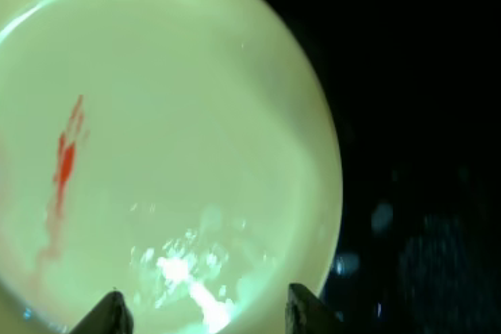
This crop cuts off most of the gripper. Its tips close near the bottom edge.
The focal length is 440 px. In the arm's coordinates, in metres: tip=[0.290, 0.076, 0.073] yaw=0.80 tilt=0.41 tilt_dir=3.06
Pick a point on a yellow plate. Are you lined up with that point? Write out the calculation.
Yellow plate: at (124, 153)
Where the gripper would land: (249, 232)
Offset right in the image ≈ -0.052 m
Offset up in the image ≈ 0.029 m
Image right, in the arm's axes = (cos(yaw), sin(yaw)) = (cos(0.80), sin(0.80)) = (0.697, 0.717)
Image up, in the arm's axes = (-sin(yaw), cos(yaw)) = (-0.717, 0.697)
Move = offset right × image right + offset up × image up = -0.052 × (0.697, 0.717) + 0.029 × (-0.717, 0.697) = (-0.057, -0.017) m
Goal = tip + move = (0.290, 0.076) + (-0.057, -0.017) = (0.233, 0.059) m
Length of the move = √((-0.057)² + (-0.017)²) = 0.059 m
Lined up (within 0.02 m)? 0.059 ≥ 0.02, so no
